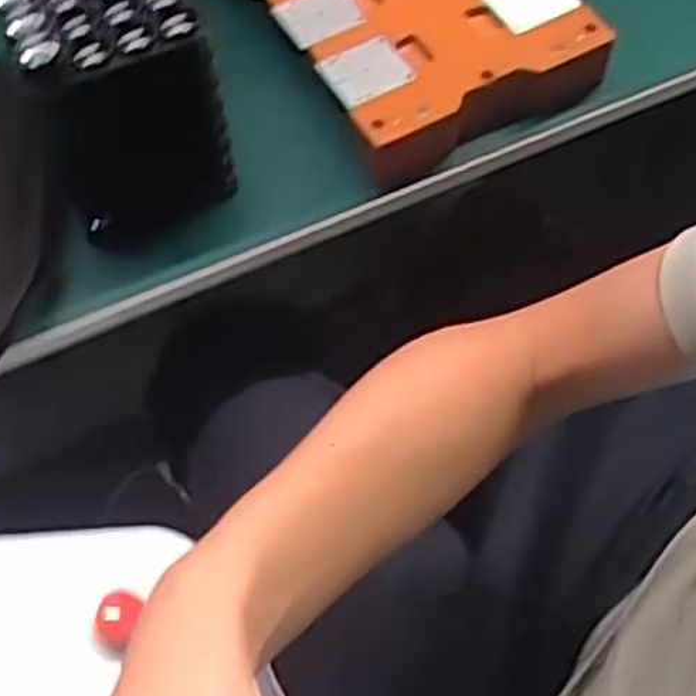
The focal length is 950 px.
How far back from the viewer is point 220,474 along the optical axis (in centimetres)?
64.7

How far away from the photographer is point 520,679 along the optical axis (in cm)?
56.8

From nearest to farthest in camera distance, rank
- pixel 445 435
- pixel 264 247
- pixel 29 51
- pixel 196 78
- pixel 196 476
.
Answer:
pixel 445 435 → pixel 29 51 → pixel 196 78 → pixel 264 247 → pixel 196 476

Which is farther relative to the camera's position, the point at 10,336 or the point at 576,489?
the point at 576,489

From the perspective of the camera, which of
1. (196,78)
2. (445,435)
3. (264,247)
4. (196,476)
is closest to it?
(445,435)

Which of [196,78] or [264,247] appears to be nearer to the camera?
[196,78]

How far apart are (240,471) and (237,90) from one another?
0.259 metres

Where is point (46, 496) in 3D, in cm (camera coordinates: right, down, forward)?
(-22.4, 11.1, 69.4)

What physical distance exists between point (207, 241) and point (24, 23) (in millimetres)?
156

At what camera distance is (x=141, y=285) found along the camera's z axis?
54.7cm

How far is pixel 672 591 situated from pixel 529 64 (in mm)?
320

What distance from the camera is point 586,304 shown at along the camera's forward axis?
447 millimetres

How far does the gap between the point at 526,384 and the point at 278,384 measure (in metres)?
0.231

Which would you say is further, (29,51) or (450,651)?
(450,651)

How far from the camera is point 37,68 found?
45.6cm

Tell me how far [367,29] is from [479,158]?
112mm

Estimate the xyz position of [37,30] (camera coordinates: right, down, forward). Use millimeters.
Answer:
(-155, -158, 466)

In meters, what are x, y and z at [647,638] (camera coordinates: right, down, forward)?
(0.159, 0.155, 0.513)

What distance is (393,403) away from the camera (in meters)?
0.391

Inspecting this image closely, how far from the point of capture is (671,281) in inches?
16.00

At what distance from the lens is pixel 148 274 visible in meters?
0.554

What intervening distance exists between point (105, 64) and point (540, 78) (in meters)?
0.271

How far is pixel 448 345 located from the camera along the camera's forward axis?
0.442 metres
